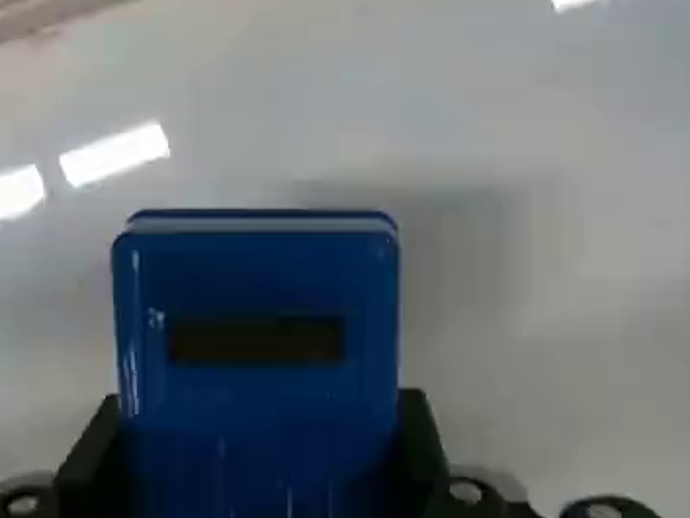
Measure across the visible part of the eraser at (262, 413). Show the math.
Actual size ≈ 4.6 cm
Edge pixels: (124, 413), (395, 413)
Apparent size = 395 - 124 = 271 px
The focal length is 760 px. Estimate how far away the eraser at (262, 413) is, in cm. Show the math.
Depth = focal length * actual size / apparent size = 760 * 4.6 / 271 = 12.9 cm
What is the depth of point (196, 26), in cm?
19.3
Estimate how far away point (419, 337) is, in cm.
18.6
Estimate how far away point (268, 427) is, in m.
0.129
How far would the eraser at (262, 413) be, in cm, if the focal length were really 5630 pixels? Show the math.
Depth = focal length * actual size / apparent size = 5630 * 4.6 / 271 = 95.6 cm
